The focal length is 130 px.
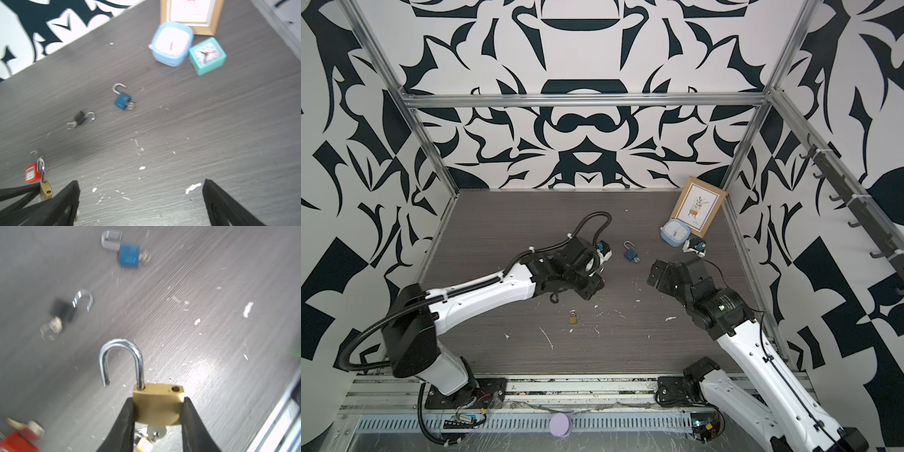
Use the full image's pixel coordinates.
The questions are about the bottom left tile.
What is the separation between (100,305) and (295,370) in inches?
15.79

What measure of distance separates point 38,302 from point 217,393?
348 mm

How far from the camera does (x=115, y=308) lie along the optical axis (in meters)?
0.230

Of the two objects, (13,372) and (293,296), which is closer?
(13,372)

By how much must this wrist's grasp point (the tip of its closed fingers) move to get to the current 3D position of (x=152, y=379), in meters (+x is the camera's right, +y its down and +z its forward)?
(-0.001, 0.018, 0.128)

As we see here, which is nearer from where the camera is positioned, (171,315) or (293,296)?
(171,315)

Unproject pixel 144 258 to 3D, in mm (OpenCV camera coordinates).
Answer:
(-11, -144, 238)

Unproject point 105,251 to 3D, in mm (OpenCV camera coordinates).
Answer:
(-84, -156, 238)

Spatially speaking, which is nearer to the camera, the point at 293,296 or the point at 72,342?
the point at 72,342

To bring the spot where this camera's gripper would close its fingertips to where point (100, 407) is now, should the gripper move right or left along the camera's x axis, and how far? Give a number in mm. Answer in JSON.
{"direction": "left", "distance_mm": 85}

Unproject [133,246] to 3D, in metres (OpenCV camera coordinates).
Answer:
(-0.029, -0.159, 0.228)

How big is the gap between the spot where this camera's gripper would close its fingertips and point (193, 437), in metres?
0.037

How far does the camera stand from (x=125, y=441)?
2.75 inches

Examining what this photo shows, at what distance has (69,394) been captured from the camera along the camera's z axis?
21.4cm

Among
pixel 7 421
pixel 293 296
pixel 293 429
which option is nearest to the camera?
pixel 7 421

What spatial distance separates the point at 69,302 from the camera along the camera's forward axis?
0.226m

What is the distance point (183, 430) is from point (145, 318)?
0.178m

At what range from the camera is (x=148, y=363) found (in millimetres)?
225

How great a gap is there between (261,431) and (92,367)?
324mm

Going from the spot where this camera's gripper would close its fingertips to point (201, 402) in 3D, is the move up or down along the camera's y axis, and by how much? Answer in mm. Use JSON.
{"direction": "down", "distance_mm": 59}

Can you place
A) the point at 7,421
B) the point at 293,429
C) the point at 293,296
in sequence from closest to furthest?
the point at 7,421 < the point at 293,429 < the point at 293,296

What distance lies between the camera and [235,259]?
0.837ft

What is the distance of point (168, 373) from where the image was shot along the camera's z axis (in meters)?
0.226

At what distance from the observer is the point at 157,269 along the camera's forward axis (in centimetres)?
24.2

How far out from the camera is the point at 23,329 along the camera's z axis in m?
0.218

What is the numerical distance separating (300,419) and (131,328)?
361 millimetres

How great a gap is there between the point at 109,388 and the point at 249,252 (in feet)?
1.261
